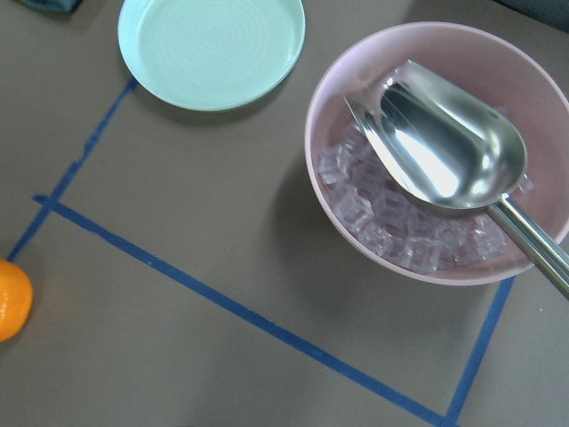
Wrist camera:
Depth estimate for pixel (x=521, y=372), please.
0.347 meters
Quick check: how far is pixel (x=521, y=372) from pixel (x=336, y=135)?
0.254 meters
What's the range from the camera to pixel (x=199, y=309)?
0.362 meters
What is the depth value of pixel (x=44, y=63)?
0.420 meters
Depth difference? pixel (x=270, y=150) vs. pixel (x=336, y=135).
0.054 meters
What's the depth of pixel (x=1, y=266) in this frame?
0.335 meters
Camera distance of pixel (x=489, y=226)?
0.313 meters
